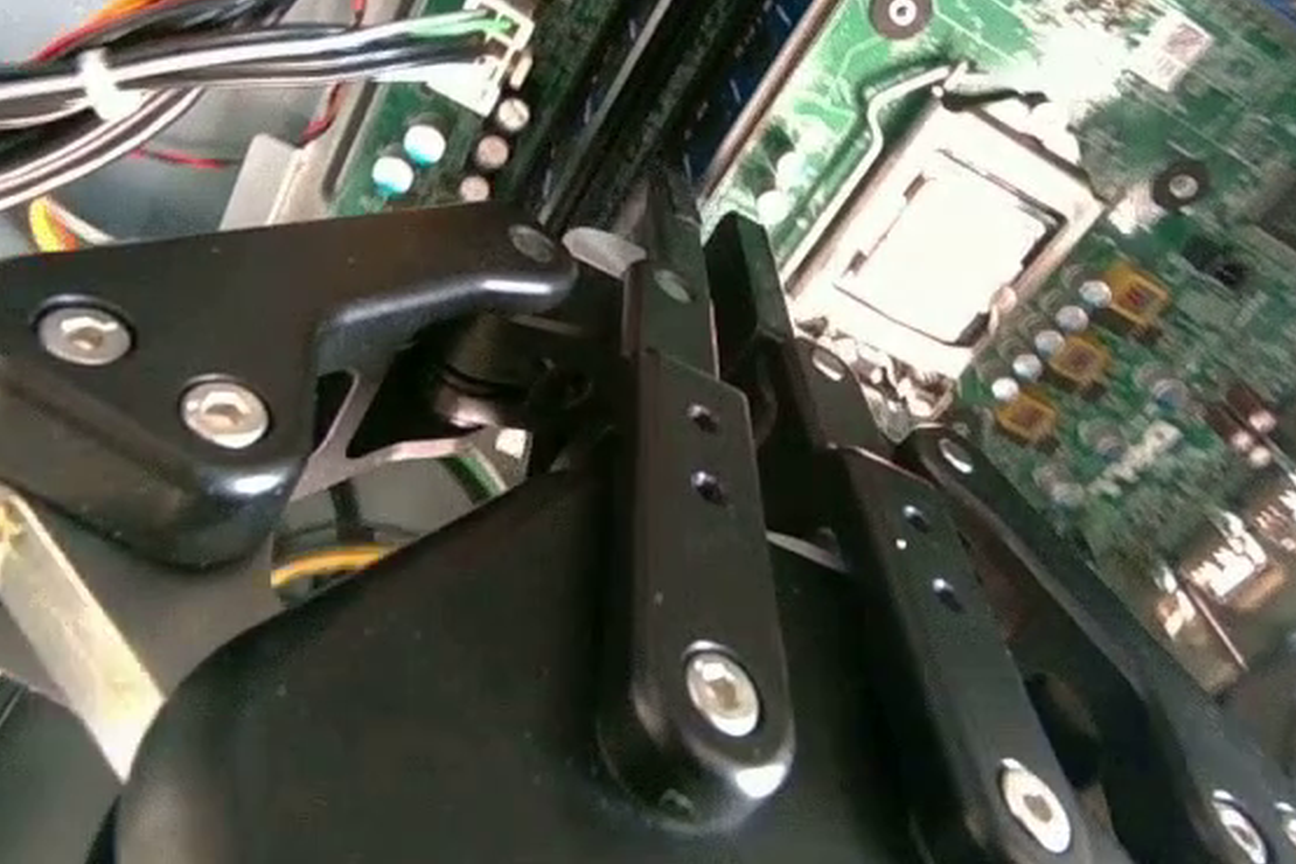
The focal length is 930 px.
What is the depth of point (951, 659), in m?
0.078
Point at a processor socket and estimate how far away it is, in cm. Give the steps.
Location: (970, 213)
Opposite edges: (859, 341), (1029, 143)
Size in pixels = √((1029 − 859)² + (341 − 143)²) = 261 px
Actual size ≈ 5.5 cm
Distance = focal length × actual size ÷ size in pixels = 930 × 5.5 ÷ 261 = 19.6 cm
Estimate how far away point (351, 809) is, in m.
0.055
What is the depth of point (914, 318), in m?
0.204
